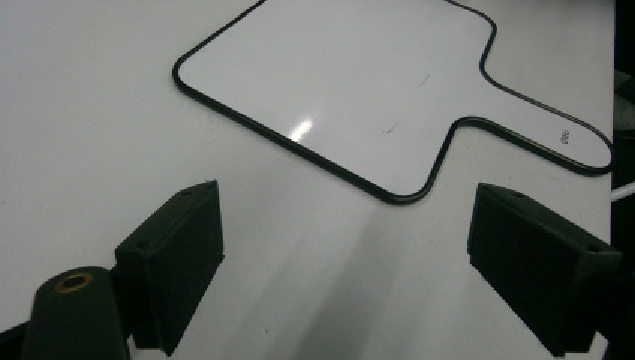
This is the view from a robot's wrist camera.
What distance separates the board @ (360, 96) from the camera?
19.6 centimeters

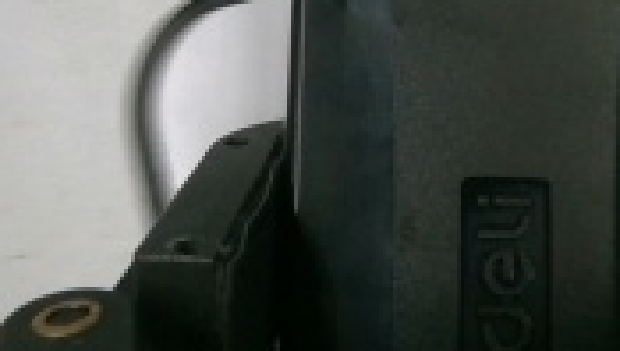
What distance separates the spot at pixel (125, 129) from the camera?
12.1 centimeters

